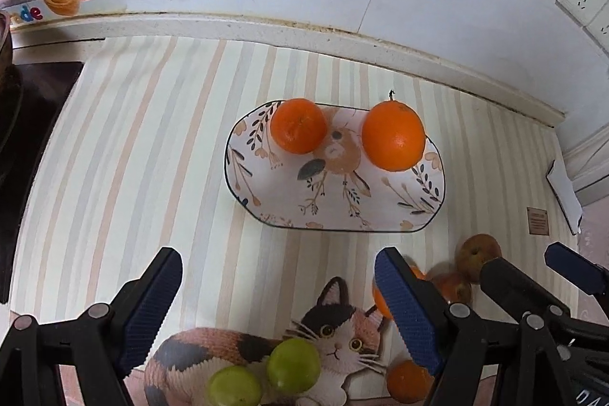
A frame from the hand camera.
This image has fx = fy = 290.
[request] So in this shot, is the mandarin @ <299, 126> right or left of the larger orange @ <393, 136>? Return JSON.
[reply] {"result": "left"}
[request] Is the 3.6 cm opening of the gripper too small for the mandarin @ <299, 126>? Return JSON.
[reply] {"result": true}
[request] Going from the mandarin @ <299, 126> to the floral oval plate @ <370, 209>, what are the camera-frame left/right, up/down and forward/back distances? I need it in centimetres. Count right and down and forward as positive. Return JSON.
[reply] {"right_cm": 8.9, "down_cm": 9.5, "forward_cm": 2.3}
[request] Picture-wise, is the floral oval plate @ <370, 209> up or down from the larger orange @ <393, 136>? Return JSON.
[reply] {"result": "down"}
